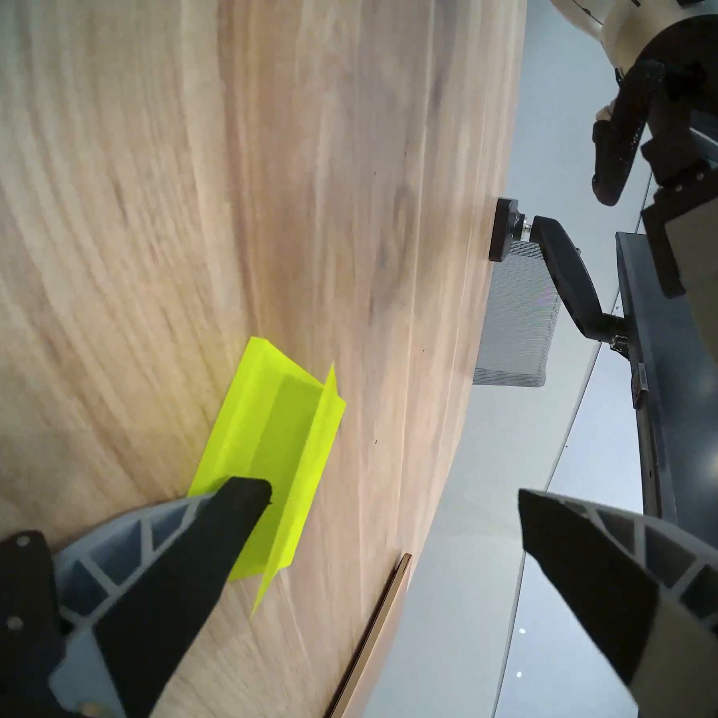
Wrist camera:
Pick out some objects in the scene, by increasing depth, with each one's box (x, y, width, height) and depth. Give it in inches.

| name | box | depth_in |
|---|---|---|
| neon yellow plastic tray | [188, 337, 158, 276] | 4.8 |
| black monitor arm | [489, 198, 137, 153] | 23.7 |
| gray mesh panel | [473, 241, 87, 146] | 44.5 |

